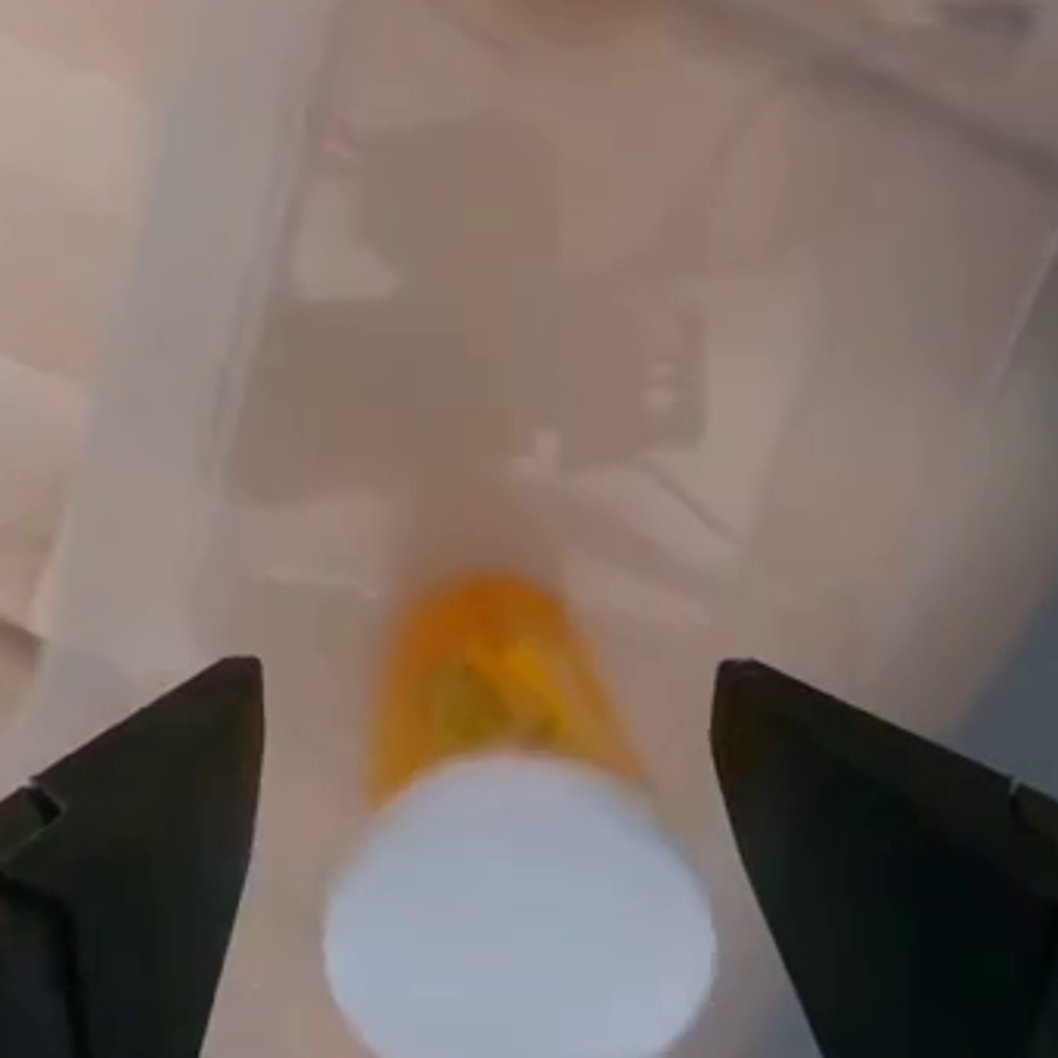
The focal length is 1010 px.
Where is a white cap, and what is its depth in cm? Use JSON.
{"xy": [519, 935], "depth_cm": 10.9}
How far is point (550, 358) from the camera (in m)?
0.161
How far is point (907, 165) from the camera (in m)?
0.151
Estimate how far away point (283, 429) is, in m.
0.165
